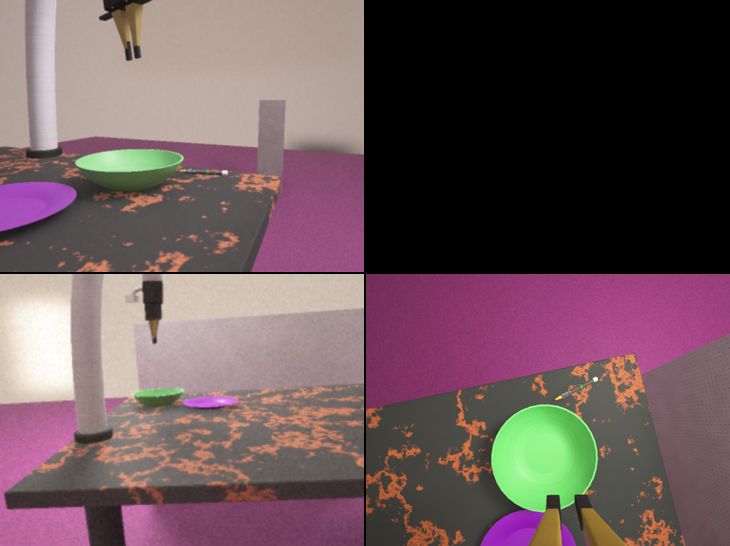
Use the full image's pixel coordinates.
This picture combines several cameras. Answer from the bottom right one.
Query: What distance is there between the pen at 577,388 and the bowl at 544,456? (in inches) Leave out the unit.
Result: 5.9
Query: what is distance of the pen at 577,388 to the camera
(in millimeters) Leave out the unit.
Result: 352
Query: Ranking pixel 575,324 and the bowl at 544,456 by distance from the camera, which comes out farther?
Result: pixel 575,324
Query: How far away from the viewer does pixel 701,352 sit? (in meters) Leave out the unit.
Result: 0.512
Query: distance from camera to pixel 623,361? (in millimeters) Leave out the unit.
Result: 370
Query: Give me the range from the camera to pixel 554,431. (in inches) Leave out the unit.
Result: 13.7
